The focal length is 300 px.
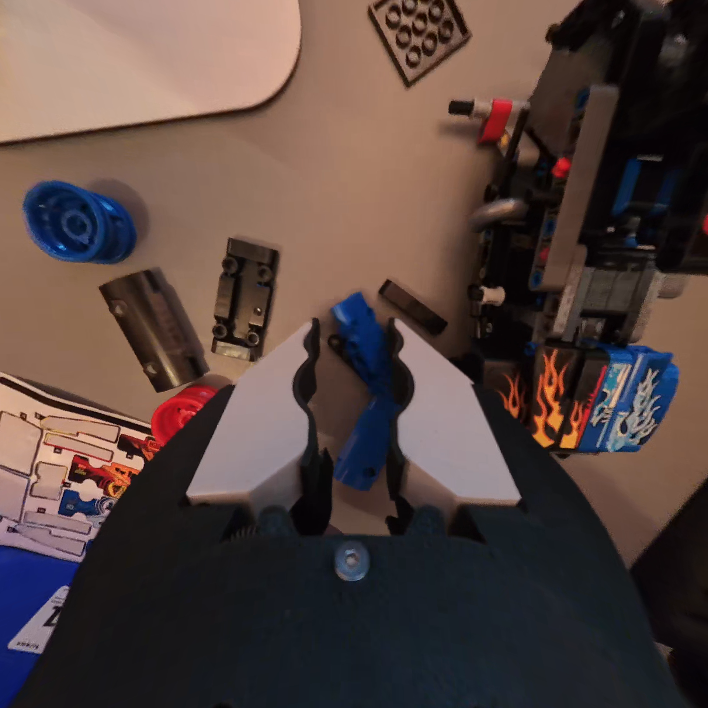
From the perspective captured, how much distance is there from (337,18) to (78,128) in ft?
0.39

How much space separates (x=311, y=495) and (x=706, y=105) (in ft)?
0.64

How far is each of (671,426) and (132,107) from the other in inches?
12.74

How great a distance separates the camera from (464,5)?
0.12 meters

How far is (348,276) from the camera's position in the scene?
0.15 meters

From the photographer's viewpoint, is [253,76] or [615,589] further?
[253,76]

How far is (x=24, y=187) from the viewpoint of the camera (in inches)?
5.26

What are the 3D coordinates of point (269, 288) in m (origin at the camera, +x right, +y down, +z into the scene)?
(-0.041, -0.032, 0.144)

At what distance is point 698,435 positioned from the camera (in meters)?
0.18

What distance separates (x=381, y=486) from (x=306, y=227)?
15.1 cm

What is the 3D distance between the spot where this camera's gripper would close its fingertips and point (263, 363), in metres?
0.06

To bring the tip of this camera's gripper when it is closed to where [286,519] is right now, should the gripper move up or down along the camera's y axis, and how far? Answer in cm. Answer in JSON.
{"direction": "down", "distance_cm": 4.8}

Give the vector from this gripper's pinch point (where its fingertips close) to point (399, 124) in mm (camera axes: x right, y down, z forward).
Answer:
(21, -89, -17)

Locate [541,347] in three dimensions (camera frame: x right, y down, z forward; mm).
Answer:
(61, -2, 96)

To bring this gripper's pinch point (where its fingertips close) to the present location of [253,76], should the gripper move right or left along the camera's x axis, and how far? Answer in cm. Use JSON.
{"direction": "left", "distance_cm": 4.2}

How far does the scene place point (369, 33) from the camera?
12.6 cm

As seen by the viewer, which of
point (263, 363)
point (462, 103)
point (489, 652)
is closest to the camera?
point (489, 652)

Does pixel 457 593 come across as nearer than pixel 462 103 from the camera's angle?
Yes

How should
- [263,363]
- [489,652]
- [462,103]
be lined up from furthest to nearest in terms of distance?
[462,103], [263,363], [489,652]

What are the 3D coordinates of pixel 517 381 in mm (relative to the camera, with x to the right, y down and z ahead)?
(59, 10, 107)

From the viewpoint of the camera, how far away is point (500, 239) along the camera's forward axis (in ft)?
0.40

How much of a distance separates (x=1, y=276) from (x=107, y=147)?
81mm

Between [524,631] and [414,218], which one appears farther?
[414,218]

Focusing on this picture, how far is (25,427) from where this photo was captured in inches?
6.28

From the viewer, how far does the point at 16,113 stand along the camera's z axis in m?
0.12

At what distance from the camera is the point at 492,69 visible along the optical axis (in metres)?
0.13

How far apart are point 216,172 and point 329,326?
0.286 ft
